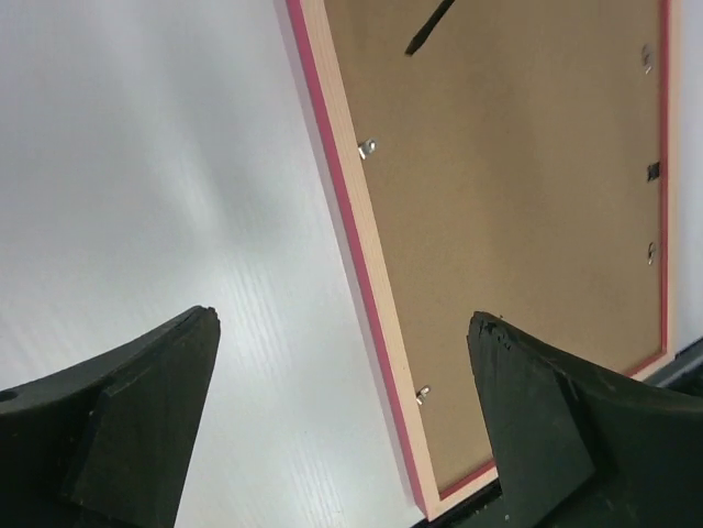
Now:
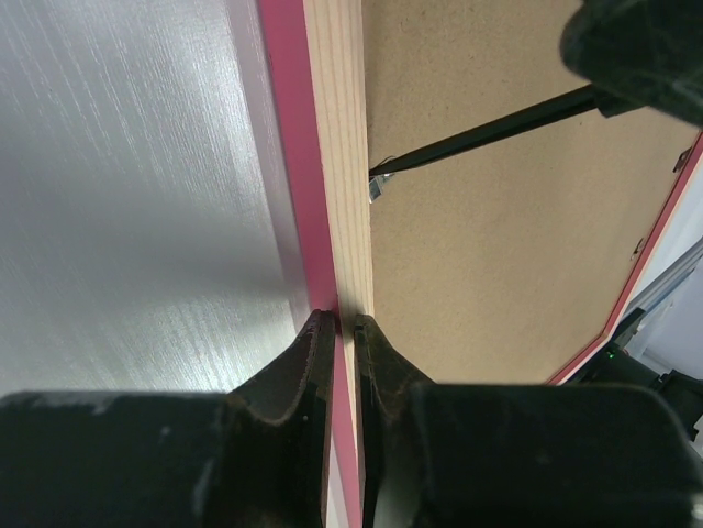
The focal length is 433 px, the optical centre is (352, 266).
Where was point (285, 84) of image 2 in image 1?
[315, 102]
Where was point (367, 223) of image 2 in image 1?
[360, 164]
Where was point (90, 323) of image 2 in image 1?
[237, 204]
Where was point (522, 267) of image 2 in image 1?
[504, 236]
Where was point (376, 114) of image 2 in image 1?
[361, 117]
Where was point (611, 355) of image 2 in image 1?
[693, 387]
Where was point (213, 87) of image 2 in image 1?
[288, 105]
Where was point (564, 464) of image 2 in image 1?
on the gripper
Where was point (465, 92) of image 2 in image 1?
[411, 108]
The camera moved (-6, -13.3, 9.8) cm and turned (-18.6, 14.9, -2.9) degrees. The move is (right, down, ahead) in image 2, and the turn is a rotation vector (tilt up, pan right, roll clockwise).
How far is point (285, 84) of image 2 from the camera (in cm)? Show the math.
Match in image 1: (315, 102)
Lens distortion: small
Without the rotation = (315, 102) rotated by (18.6, -14.9, 2.9) degrees = (189, -114)
Shift in y = -114 - 84 = -198 px
Pixels from centre = -114 - 266 = -380 px
Depth = (focal length * move down - pixels from centre * move ahead) / shift = (433 * (-13.3) - (-380) * 9.8) / (-198) = (-5758.9 - (-3724)) / (-198) = -2034.9 / (-198) = 10.3 cm
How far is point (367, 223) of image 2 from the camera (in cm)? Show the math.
Match in image 1: (360, 164)
Lens distortion: small
Without the rotation = (360, 164) rotated by (18.6, -14.9, 2.9) degrees = (247, -12)
Shift in y = -12 - 223 = -235 px
Pixels from centre = -12 - 266 = -278 px
Depth = (focal length * move down - pixels from centre * move ahead) / shift = (433 * (-13.3) - (-278) * 9.8) / (-235) = (-5758.9 - (-2724.4)) / (-235) = -3034.5 / (-235) = 12.9 cm
